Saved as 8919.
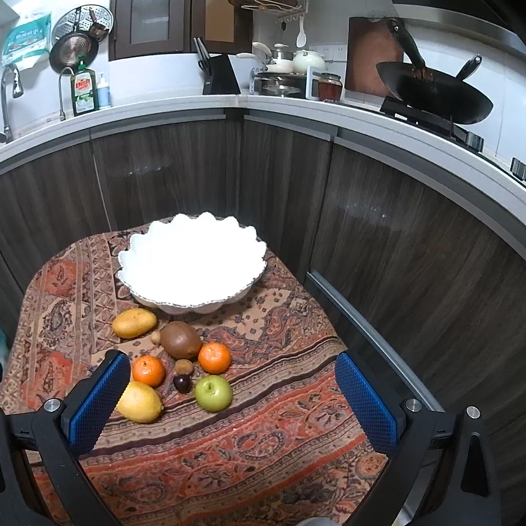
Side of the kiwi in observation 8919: left.
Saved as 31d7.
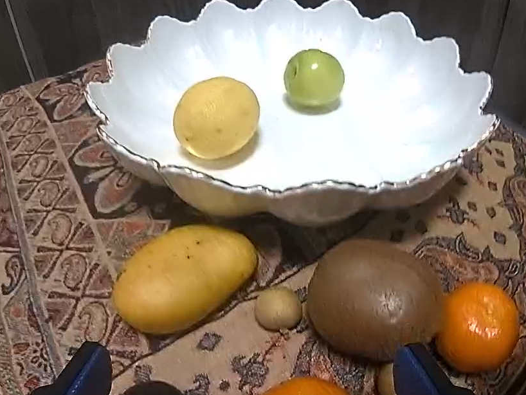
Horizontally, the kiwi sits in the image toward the right.
